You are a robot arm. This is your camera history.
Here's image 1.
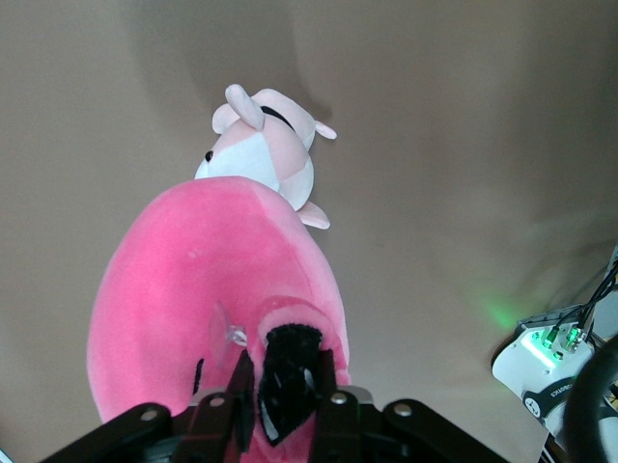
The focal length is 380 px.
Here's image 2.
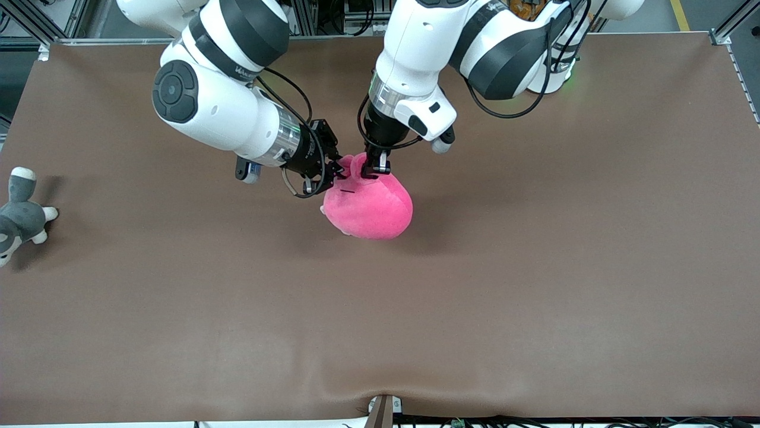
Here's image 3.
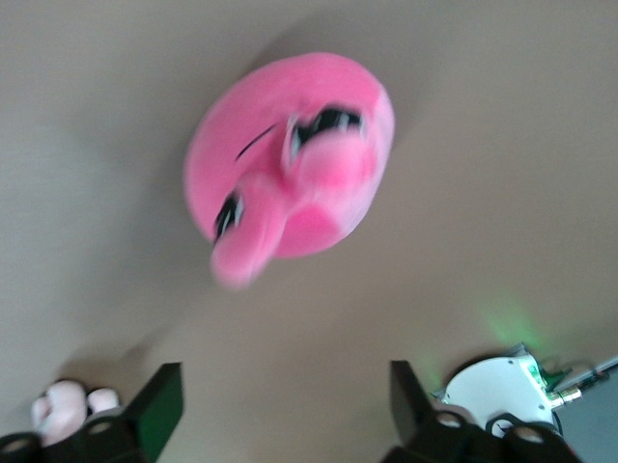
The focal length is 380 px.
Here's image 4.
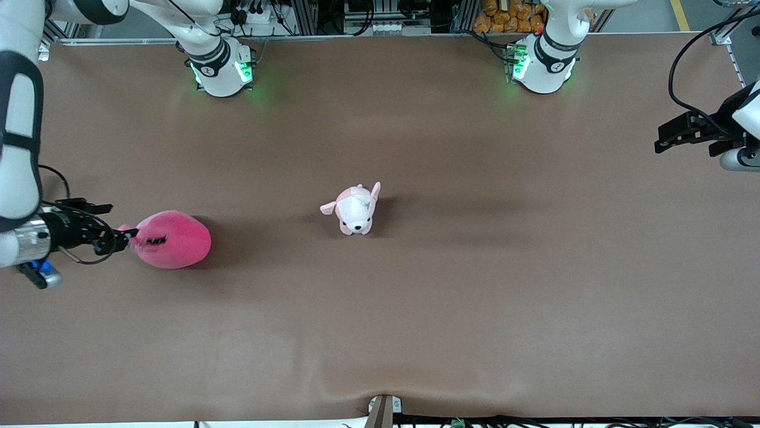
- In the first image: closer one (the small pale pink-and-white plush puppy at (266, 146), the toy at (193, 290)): the toy
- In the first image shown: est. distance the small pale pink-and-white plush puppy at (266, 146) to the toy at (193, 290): 0.20 m
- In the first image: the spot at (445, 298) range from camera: 0.69 m
